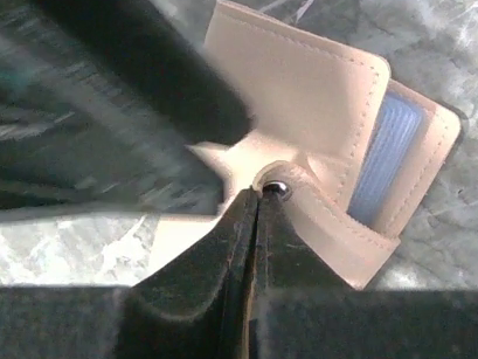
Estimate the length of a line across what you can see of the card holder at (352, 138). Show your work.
True size ≈ 4.5 cm
Opposite edges: (267, 182), (360, 50)
Size in the image = √((360 − 267)² + (182 − 50)²) = 161 px
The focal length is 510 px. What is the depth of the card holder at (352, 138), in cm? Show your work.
Distance = focal length × true size / size in the image = 510 × 4.5 / 161 = 14.3 cm
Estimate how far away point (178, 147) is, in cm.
11.0
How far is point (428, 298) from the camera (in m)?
0.03
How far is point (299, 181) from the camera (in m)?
0.14
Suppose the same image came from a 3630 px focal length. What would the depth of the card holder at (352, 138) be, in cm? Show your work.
Distance = focal length × true size / size in the image = 3630 × 4.5 / 161 = 101.5 cm
